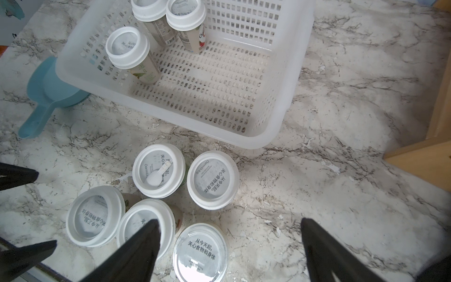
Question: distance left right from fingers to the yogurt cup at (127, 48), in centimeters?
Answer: left by 17.0

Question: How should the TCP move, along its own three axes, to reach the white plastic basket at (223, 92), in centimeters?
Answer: left by 1.0 / up by 2.5 / forward by 26.2

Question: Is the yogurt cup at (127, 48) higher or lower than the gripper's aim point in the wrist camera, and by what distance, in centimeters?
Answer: up by 9.8

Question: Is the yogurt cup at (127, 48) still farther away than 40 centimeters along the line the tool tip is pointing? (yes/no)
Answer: No.

